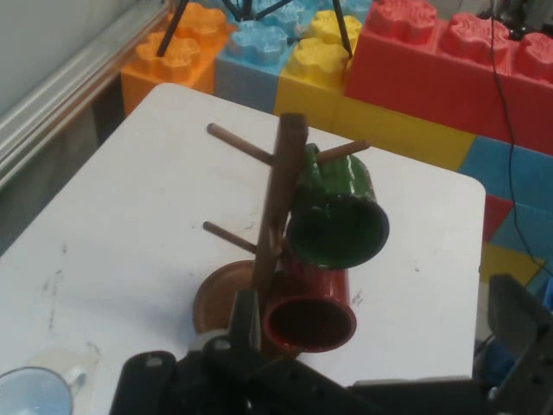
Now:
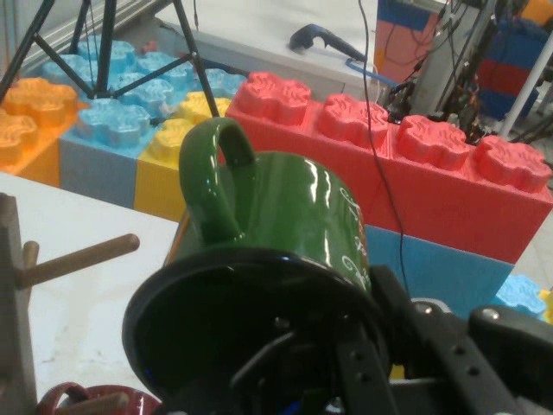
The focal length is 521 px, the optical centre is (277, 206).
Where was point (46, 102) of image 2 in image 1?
[203, 25]
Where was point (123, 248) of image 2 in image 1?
[362, 146]
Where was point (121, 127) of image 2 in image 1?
[266, 47]
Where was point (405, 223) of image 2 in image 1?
[517, 135]
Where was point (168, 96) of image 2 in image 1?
[300, 16]
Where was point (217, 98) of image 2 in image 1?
[344, 17]
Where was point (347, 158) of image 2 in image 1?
[468, 75]
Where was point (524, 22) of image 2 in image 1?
out of view
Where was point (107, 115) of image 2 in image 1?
[253, 36]
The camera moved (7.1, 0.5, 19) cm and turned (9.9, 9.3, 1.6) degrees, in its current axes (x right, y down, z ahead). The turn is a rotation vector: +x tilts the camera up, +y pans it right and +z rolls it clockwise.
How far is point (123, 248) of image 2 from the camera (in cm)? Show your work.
Same point in image 1: (362, 146)
Lens distortion: small
Corrected for the turn = (362, 146) rotated by (-9.9, -9.3, -1.6) degrees = (276, 236)
Disparity in x = 276 - 123 = 153 px
Pixels from centre = 276 - 277 = -1 px
Depth = (focal length * move right - pixels from centre * move ahead) / disparity = (521 * 7.1 - (-1) * 19) / 153 = (3699.1 - (-19)) / 153 = 3718.1 / 153 = 24.3 cm
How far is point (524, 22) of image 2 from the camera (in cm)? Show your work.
Same point in image 1: out of view, so can't triangulate
Depth by eye ≈ 265.4 cm
